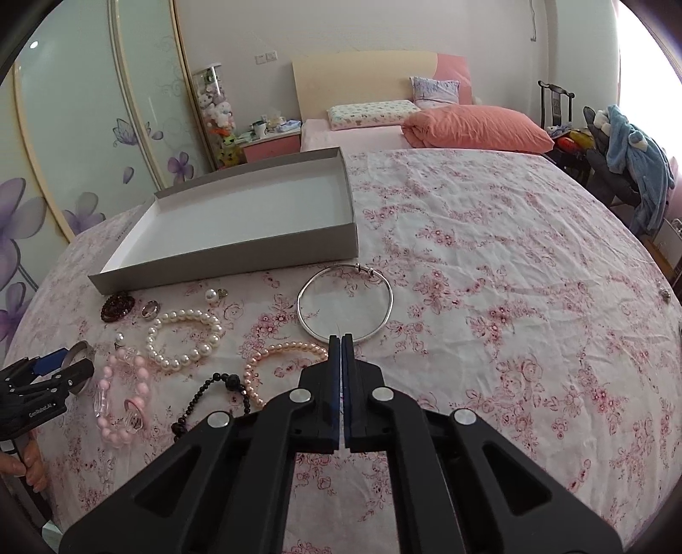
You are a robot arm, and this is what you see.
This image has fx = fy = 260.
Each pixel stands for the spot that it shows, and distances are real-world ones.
Q: How long would a straight line from pixel (231, 181) to pixel (264, 139) be? A rough figure will do. Reply in plain English.
A: It's about 1.64 meters.
Q: Report the depth value at pixel (225, 153). A rough figure will do. Reply in plain English.
A: It's 1.83 meters away.
Q: Between pixel (517, 346) and pixel (155, 97), how much farther out is the latter? A rough figure will do. Reply in plain English.
A: It's 0.97 meters farther away.
Q: How far back from the lens is pixel (264, 139)? A rough figure will do. Reply in plain English.
A: About 1.70 meters.
Q: In this picture, how far from the camera is pixel (382, 325)? A rough figure will do. Reply in plain English.
A: It's 0.17 meters away.
Q: Does pixel (231, 181) or pixel (337, 486) sit farther from the camera? Reply in plain English.
A: Probably pixel (231, 181).
Q: Can you measure pixel (337, 486) to pixel (382, 325)? A rough figure will do. Reply in plain English.
A: Approximately 0.10 meters.
